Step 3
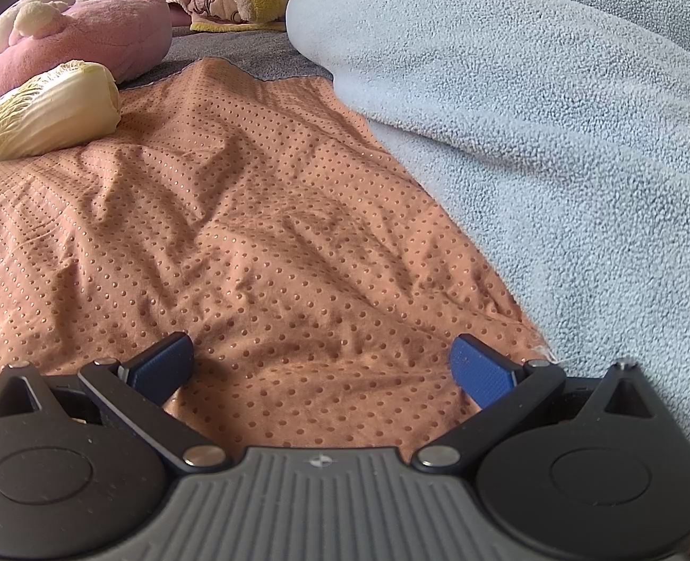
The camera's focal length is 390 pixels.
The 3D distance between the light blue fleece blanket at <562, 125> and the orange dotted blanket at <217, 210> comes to 18 centimeters.
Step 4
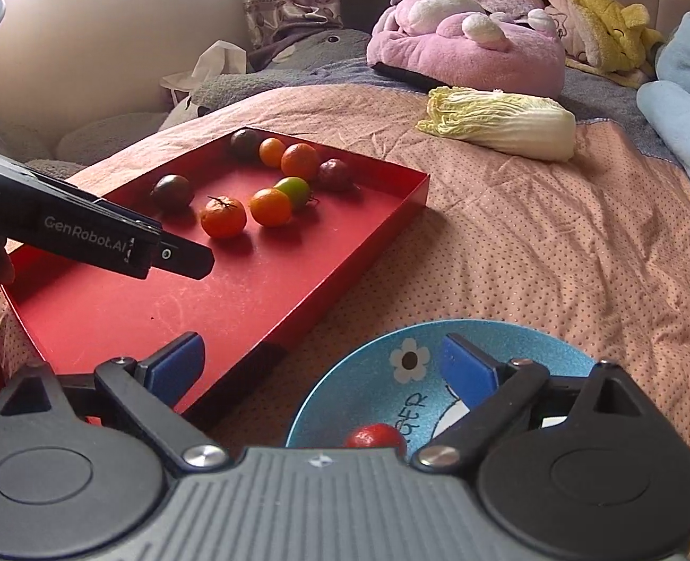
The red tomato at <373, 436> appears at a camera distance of 18 centimeters.
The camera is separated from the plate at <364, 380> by 22 centimeters.
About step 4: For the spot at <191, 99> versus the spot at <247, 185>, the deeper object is the spot at <191, 99>.
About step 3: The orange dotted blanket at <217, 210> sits 22 centimeters from the camera.
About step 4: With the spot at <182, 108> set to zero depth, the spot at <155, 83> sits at 24 centimeters.
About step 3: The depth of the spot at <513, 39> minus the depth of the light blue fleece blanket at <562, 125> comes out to 2 centimeters.
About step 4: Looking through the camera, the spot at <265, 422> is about 21 centimeters away.
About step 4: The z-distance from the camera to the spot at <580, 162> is 43 centimeters.
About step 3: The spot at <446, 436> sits 6 centimeters from the camera.
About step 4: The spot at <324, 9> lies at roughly 132 centimeters from the camera.
